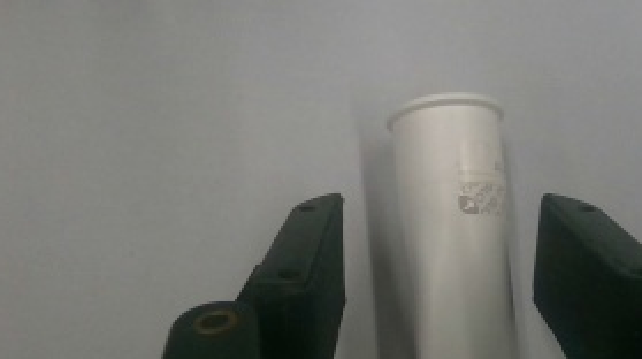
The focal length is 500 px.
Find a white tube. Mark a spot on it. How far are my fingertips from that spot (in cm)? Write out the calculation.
Where the fingertips would meet: pixel (426, 231), depth: about 11.2 cm
White tube: pixel (452, 187), depth: about 10.1 cm
Forward = object depth - fingertip depth = 10.1 - 11.2 = -1.1 cm
Right of the fingertips: about 0.4 cm
Down from the fingertips: about -1.0 cm
Straight-line distance = sqrt(forward^2 + right^2 + down^2) = sqrt((-1.1)^2 + 0.4^2 + (-1.0)^2) = 1.5 cm
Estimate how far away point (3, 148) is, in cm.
12.3
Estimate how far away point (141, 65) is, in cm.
12.9
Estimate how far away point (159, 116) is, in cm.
12.7
